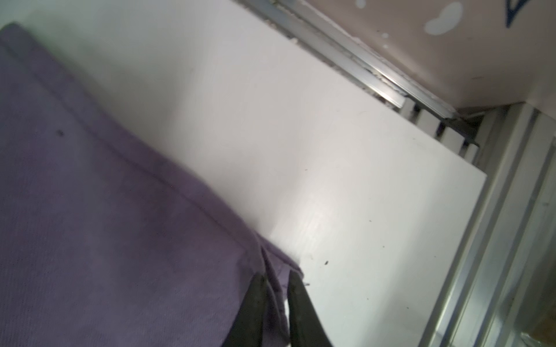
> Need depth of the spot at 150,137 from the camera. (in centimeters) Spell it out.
Twelve centimetres
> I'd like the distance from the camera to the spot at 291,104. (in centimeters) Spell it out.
Fourteen centimetres
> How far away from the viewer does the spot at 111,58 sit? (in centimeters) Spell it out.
Twelve centimetres
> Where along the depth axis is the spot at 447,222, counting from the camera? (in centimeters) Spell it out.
Sixteen centimetres
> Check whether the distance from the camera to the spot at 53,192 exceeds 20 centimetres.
Nope
